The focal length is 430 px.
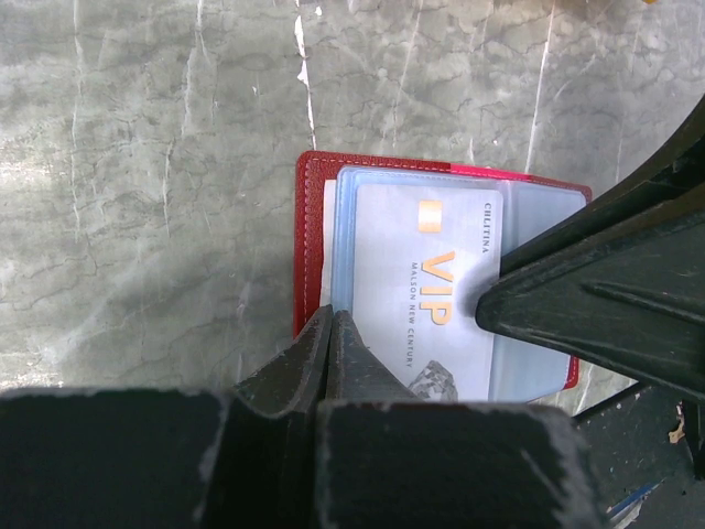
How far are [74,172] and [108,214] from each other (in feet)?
0.04

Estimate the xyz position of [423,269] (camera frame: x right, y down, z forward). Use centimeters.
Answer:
(2.6, 0.1, 15.3)

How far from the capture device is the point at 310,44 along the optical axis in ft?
0.49

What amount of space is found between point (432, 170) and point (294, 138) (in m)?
0.06

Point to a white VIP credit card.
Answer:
(425, 287)

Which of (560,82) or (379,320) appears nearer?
(379,320)

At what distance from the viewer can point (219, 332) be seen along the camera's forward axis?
13.8 cm

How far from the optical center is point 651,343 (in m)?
0.13

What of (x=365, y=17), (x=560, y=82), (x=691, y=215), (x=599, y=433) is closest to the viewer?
(x=691, y=215)

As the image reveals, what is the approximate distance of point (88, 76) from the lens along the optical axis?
118 mm

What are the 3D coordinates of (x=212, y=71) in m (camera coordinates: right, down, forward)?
(-0.043, -0.061, 0.134)

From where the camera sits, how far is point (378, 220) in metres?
0.15

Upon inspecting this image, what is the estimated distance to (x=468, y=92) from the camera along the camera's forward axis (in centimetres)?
18.8

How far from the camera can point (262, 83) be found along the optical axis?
0.14 metres

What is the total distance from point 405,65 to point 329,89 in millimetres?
37

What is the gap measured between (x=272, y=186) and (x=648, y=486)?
296 mm

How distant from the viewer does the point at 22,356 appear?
0.368ft

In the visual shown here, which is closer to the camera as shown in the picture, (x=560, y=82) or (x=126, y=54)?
(x=126, y=54)
